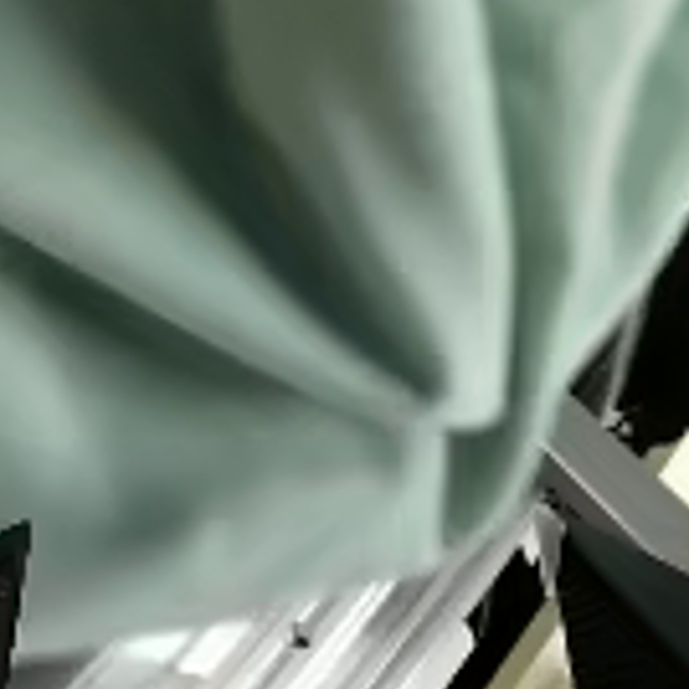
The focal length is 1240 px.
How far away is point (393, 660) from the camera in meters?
0.564

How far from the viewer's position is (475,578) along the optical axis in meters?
0.607

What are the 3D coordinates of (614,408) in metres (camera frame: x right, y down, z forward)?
(0.142, 0.034, 0.660)

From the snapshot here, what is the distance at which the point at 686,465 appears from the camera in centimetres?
88.8

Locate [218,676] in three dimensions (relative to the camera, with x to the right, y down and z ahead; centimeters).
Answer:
(-4.3, 11.3, 41.6)

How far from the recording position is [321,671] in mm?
444

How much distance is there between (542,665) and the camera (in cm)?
74.0

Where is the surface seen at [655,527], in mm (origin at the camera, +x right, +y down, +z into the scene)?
(114, 67, 460)

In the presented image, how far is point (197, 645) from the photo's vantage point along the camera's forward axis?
383 millimetres

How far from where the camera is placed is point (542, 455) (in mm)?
482

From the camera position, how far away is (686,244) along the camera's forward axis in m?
0.598

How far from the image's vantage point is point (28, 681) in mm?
301
